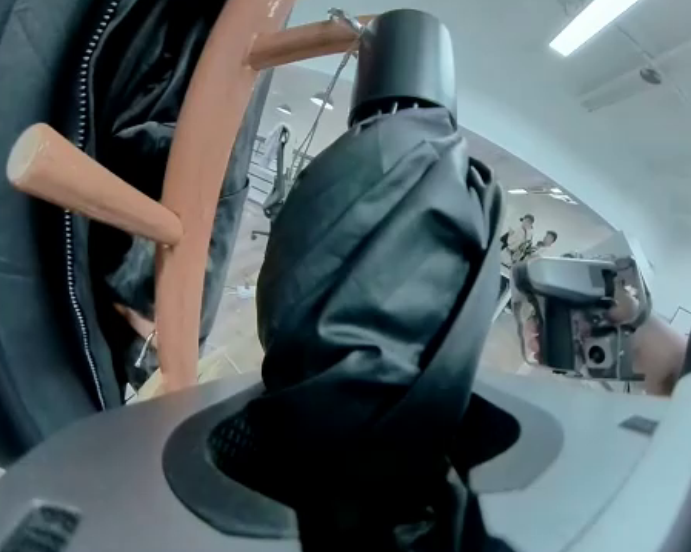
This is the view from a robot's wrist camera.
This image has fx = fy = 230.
Question: folded black cloth umbrella visible? (yes/no)
Answer: yes

Question: Which would the camera see as farther away: point column 374, row 214 or point column 263, row 237?
Answer: point column 263, row 237

Question: How long would a straight line from point column 225, row 208 to point column 191, row 65 be? No need to be exact.
Answer: 10 cm

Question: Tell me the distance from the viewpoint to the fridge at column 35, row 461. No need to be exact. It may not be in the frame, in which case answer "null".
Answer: null

Question: Can you see the reddish-brown wooden coat rack? (yes/no)
Answer: yes

